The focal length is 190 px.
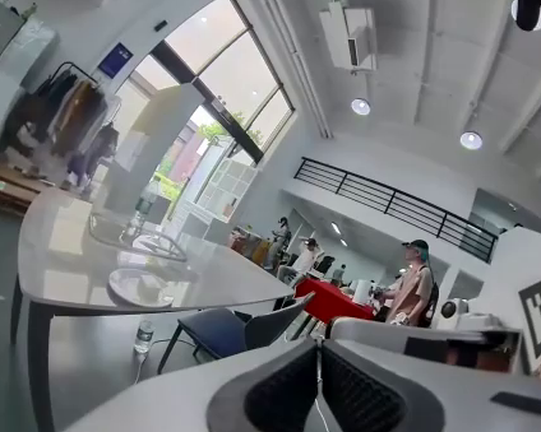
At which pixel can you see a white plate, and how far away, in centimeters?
(144, 287), 40.4 centimeters

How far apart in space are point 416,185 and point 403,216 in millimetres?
996

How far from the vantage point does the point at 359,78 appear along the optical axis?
14.745 feet

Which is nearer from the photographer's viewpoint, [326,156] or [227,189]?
[227,189]

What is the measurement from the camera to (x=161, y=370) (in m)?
0.836

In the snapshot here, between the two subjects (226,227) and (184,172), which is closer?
(226,227)

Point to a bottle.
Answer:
(142, 337)

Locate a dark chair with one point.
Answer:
[231, 326]

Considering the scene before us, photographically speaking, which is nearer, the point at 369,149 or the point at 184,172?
the point at 184,172

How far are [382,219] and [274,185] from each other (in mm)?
3110

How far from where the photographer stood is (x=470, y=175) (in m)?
3.559

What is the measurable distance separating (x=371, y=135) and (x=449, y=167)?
100.74 inches

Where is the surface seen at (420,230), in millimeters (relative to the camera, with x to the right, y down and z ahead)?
(3593, 253, 3745)

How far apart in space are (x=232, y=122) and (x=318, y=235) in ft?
17.619

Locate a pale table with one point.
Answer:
[58, 252]

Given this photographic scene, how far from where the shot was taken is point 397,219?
4.088 metres

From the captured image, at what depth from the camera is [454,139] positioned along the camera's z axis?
3961 millimetres

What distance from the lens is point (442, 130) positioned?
4074 mm

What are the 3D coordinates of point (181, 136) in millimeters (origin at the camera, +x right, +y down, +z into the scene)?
(-1930, -1700, 4054)

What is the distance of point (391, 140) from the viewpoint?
16.423 ft

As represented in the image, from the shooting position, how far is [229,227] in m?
3.543
